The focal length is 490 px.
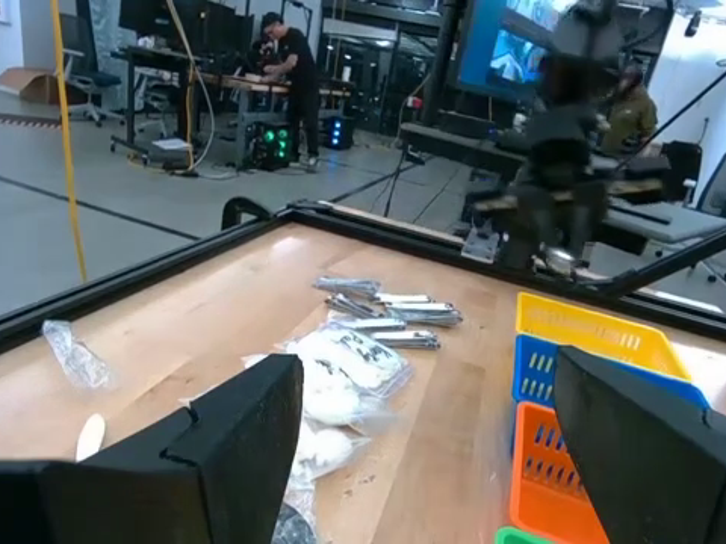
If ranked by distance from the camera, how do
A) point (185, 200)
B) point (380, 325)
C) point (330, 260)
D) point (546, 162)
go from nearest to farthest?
point (546, 162)
point (380, 325)
point (330, 260)
point (185, 200)

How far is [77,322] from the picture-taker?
446 millimetres

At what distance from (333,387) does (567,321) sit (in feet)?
0.972

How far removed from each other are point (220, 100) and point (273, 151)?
53.5cm

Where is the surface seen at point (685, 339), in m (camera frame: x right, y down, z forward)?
(0.441, 0.092, 0.646)

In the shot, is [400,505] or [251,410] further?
[400,505]

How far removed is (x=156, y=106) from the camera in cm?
372.3

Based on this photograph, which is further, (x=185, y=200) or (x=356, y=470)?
(x=185, y=200)

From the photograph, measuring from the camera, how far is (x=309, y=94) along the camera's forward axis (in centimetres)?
355.0

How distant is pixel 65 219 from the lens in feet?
8.101

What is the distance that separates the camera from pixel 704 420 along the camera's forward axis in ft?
0.224

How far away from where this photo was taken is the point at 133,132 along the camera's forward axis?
144.92 inches

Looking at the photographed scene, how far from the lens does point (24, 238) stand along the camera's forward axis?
2.193 metres

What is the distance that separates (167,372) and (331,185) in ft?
11.201

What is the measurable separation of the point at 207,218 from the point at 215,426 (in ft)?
9.147

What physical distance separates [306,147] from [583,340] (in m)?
3.569

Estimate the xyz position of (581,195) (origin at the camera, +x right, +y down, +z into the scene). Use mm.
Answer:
(209, -73, 459)

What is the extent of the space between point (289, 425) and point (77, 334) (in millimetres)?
408

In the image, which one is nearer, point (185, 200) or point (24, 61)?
point (185, 200)

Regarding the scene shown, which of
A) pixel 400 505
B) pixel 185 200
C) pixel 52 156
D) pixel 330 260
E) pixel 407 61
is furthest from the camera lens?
pixel 407 61

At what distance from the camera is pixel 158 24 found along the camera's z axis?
10.958ft

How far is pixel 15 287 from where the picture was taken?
1.797 meters

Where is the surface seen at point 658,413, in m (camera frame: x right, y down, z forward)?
(0.044, 0.021, 0.071)
